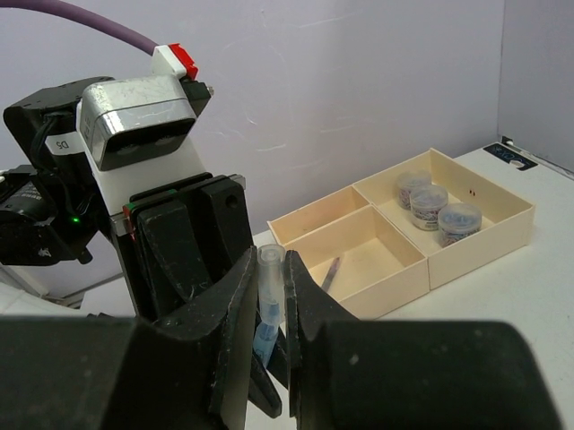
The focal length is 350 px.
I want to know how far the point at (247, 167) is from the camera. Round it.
69 centimeters
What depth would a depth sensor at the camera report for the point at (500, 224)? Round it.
46 centimeters
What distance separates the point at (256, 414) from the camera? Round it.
43 centimeters
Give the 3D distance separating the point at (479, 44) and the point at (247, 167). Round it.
49 centimeters
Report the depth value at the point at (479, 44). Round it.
65 centimeters
